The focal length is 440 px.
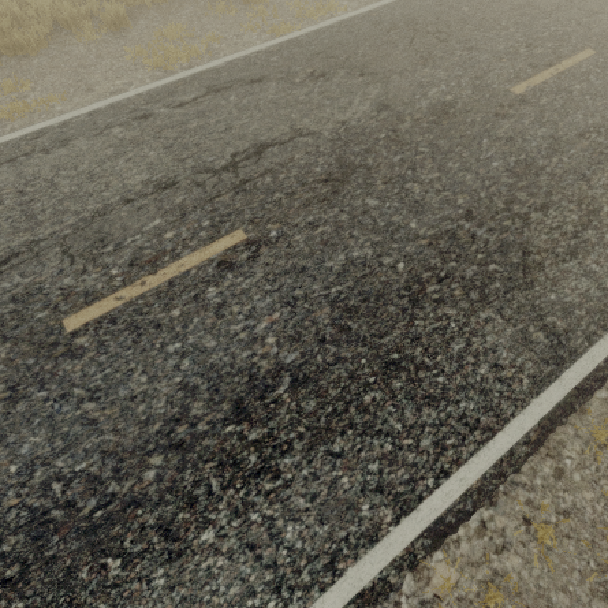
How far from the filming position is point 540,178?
596 centimetres

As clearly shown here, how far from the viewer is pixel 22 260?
5292 mm

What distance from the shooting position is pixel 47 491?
406 cm

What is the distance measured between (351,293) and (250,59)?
16.7ft

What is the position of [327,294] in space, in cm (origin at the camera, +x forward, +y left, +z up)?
(504, -28, 12)

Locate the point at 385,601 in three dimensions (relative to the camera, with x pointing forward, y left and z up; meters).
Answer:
(3.81, -0.71, -2.52)

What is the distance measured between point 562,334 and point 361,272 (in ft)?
7.82

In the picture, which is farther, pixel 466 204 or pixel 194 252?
pixel 466 204

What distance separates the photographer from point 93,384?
178 inches

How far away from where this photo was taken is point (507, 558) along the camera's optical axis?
3981 millimetres

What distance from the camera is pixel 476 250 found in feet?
17.6

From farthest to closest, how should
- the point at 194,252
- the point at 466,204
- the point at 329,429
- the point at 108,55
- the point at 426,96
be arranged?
the point at 108,55 > the point at 426,96 > the point at 466,204 > the point at 194,252 > the point at 329,429

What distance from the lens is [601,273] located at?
5242 mm

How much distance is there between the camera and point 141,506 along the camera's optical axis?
4.02m

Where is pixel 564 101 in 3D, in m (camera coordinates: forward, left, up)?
(6.80, -4.28, 3.32)

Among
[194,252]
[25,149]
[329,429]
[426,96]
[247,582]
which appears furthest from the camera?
[426,96]

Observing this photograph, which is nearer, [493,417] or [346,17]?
[493,417]

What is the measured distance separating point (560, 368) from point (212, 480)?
378 centimetres

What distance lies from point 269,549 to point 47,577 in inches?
70.8

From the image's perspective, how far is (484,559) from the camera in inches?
156

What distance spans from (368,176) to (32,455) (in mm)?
4936

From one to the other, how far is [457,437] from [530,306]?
6.08ft

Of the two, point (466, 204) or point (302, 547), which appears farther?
point (466, 204)
